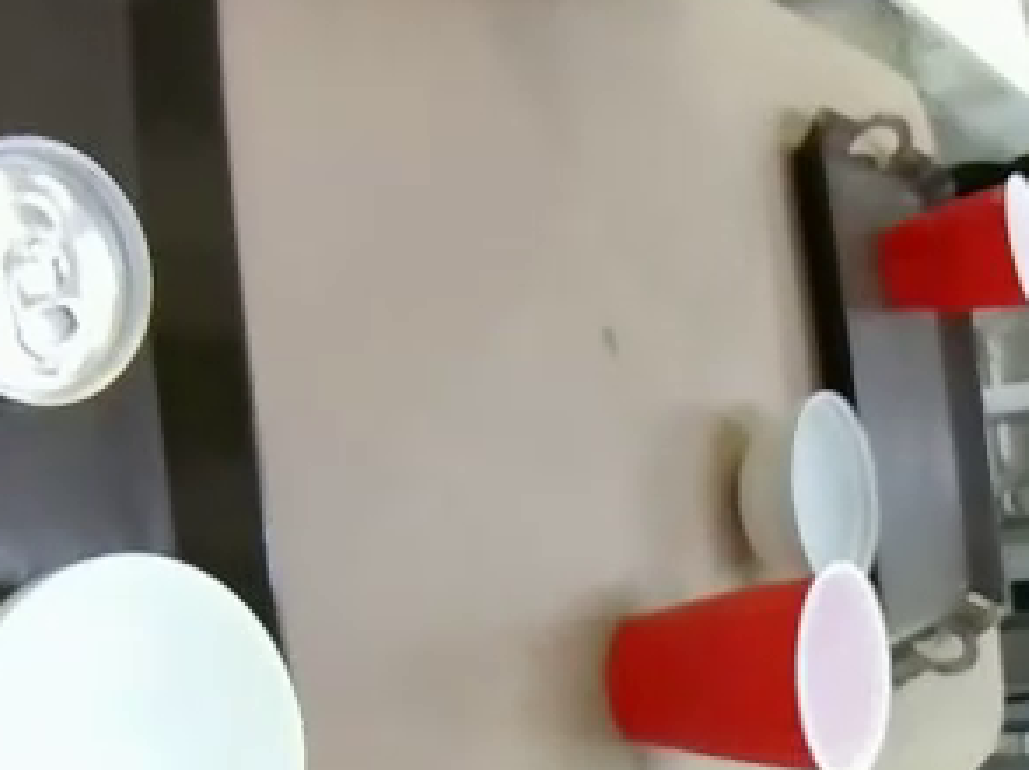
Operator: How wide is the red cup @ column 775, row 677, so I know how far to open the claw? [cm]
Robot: It measures about 7.7 centimeters.
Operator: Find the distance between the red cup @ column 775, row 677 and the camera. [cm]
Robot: Looks like 54.1 centimeters.
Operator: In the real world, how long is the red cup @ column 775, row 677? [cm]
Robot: around 13.7 centimeters
